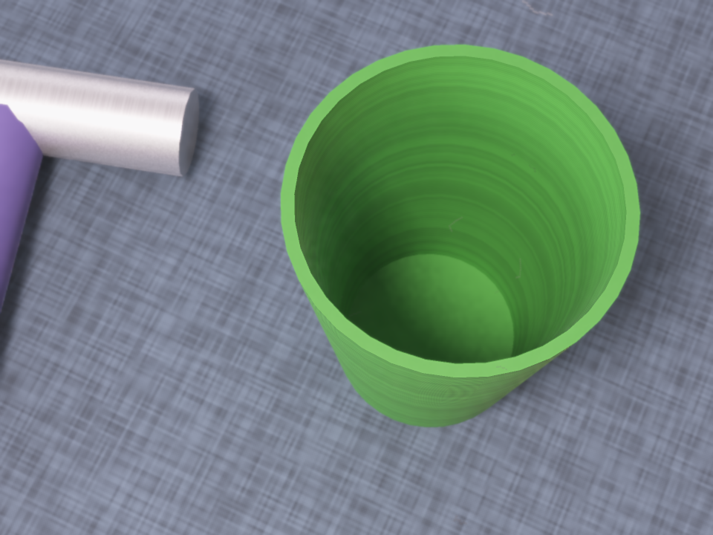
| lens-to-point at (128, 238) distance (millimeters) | 380 |
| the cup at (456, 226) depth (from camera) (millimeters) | 357 |
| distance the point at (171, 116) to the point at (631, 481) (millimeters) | 171 |
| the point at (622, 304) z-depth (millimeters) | 374 |
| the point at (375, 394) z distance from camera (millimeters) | 327 |
